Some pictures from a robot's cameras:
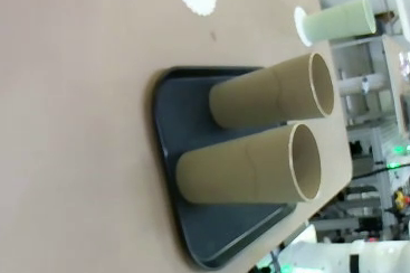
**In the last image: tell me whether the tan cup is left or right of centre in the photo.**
Right

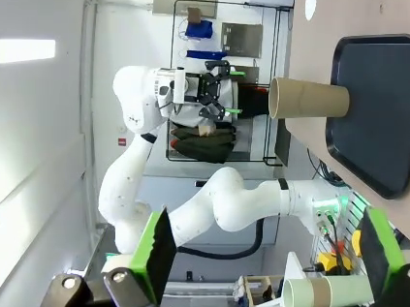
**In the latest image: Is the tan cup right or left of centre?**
Right

